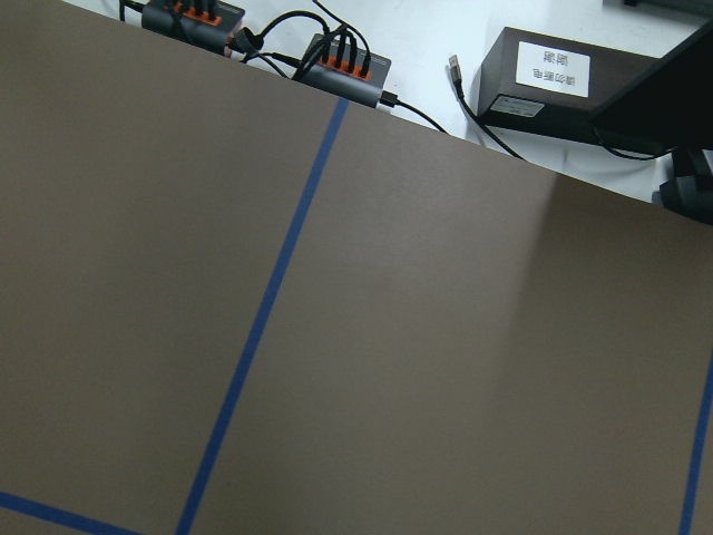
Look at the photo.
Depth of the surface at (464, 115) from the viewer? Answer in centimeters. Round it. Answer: 60 centimeters.
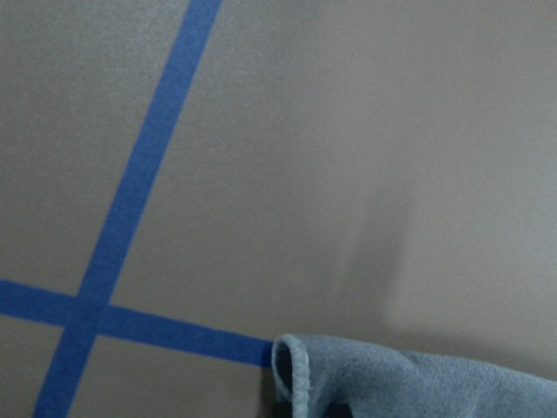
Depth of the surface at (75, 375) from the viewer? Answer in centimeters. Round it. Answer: 13 centimeters.
